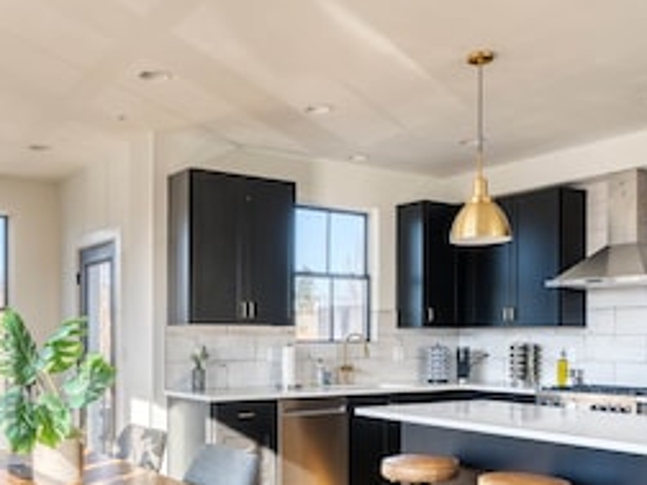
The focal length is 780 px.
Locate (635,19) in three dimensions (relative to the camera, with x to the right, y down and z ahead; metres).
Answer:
(1.39, -0.99, 3.85)

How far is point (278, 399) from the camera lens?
532 centimetres

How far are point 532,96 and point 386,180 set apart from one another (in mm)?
2115

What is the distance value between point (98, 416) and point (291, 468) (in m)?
1.72

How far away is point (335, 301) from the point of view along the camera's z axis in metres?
6.60

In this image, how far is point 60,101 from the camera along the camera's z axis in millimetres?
4816

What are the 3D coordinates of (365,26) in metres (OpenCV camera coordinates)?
(0.18, -0.99, 3.84)

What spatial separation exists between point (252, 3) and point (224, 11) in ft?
0.49

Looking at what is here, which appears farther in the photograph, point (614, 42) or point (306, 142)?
point (306, 142)

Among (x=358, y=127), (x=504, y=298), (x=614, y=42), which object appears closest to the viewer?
(x=614, y=42)

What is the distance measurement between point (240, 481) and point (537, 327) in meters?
4.26

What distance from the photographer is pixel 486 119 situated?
5421 mm

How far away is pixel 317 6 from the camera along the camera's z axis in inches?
141

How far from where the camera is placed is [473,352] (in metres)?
7.04

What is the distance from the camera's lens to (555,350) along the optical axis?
6501 mm

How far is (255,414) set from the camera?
524 centimetres

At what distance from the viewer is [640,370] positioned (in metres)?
5.87

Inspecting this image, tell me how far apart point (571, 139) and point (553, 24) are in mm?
2278

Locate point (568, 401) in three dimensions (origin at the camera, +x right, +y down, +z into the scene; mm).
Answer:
(1714, 1150, 5590)

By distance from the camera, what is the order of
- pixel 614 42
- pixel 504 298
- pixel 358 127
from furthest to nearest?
1. pixel 504 298
2. pixel 358 127
3. pixel 614 42

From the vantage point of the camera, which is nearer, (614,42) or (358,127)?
(614,42)

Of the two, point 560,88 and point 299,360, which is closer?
point 560,88

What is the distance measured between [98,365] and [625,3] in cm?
274
